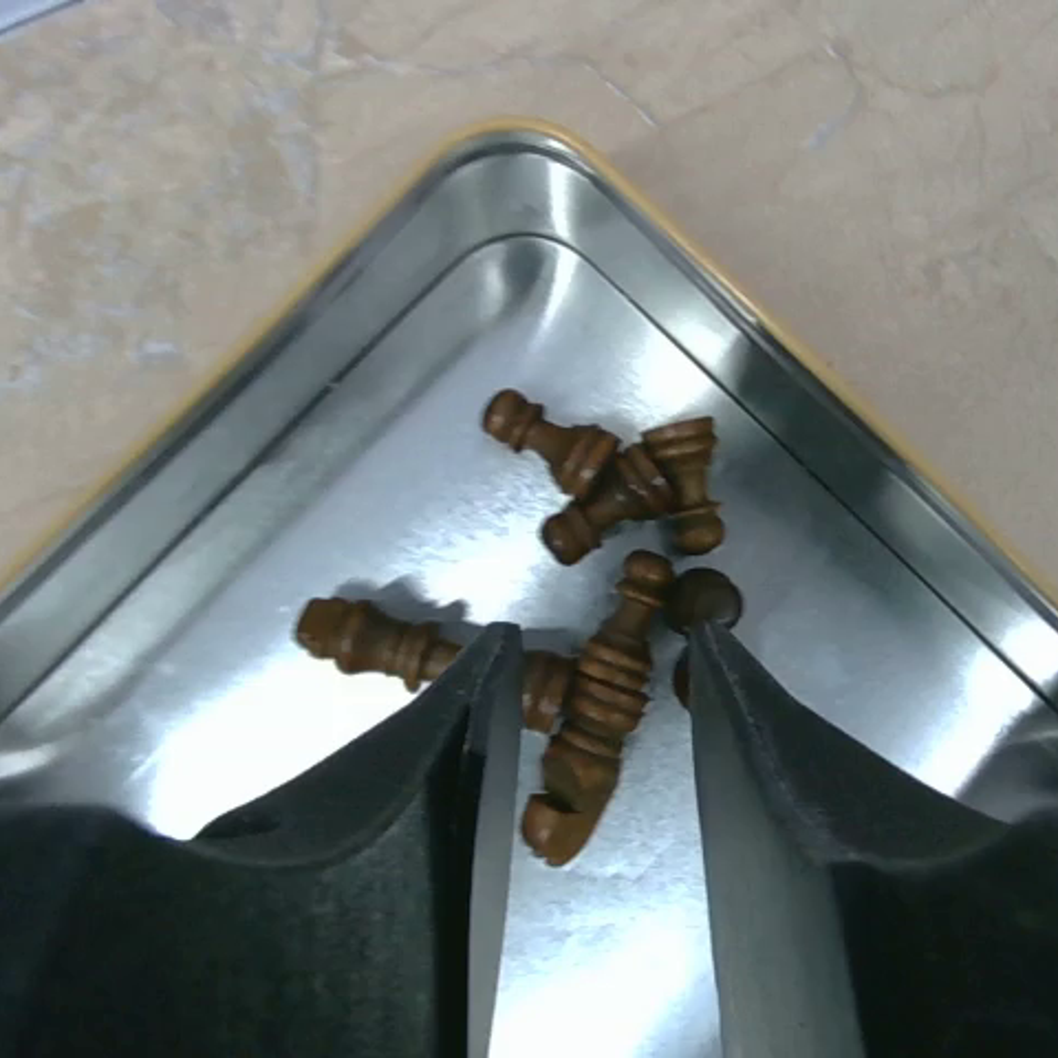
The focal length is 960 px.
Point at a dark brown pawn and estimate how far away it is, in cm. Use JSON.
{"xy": [574, 446], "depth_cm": 18.9}
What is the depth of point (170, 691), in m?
0.198
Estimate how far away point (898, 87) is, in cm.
21.8
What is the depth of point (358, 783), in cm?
8.4
